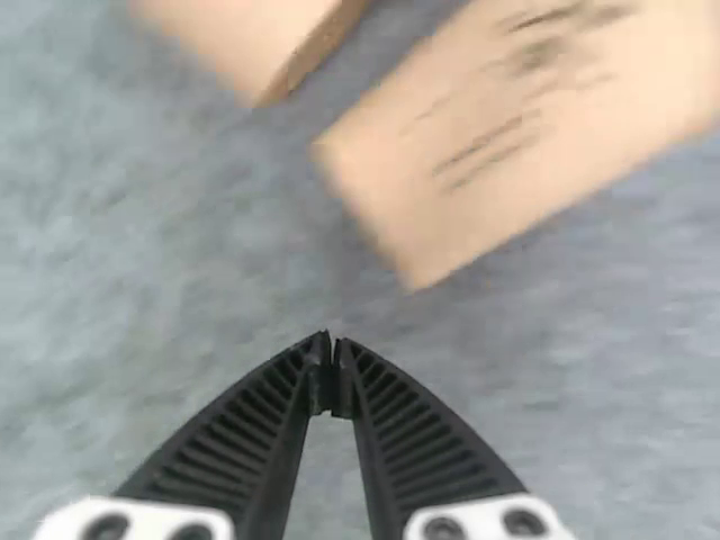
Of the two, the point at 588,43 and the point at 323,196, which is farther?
the point at 323,196

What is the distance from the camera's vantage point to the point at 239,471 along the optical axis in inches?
3.35

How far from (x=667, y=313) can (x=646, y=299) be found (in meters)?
0.010

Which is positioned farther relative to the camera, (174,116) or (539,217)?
(174,116)

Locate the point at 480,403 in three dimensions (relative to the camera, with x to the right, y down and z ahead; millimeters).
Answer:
(40, 48, 184)

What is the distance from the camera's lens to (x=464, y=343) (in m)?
0.184

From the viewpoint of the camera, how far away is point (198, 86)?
172 mm

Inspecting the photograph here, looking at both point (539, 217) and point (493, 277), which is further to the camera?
point (493, 277)

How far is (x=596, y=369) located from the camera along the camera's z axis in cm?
19.0

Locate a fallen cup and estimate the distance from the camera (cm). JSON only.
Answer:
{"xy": [518, 124], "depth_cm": 12.3}

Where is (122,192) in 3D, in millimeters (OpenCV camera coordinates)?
(-83, -26, 169)

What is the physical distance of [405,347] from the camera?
18.1 centimetres

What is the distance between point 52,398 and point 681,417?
225 mm

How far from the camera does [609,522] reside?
0.190 metres

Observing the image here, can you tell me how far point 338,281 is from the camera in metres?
0.177

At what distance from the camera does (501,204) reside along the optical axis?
12.9cm

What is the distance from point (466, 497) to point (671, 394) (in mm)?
151

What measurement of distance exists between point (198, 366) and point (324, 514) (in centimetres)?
6.7
